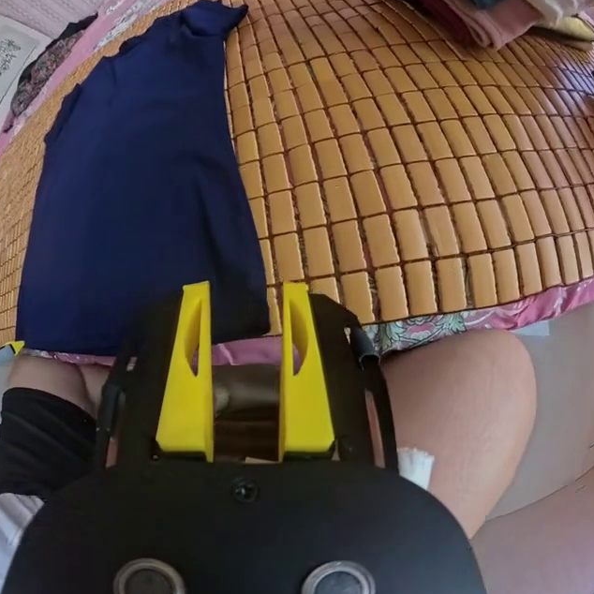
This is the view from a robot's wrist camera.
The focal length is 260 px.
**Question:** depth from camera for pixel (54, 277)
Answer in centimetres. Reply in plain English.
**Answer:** From where the picture was taken, pixel (54, 277) is about 27.2 centimetres away.

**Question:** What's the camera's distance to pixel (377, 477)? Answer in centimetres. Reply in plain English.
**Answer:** From the lens, pixel (377, 477) is about 5.0 centimetres away.

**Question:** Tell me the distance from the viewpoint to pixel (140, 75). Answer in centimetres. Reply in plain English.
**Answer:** From the viewpoint of this photo, pixel (140, 75) is 29.0 centimetres away.

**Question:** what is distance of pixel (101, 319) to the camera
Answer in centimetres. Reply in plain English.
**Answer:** In camera coordinates, pixel (101, 319) has a depth of 24.6 centimetres.

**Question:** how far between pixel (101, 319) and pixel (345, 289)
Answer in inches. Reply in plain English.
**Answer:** The estimated distance from pixel (345, 289) to pixel (101, 319) is 10.5 inches.

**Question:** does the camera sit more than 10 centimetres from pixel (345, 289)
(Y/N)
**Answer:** Y

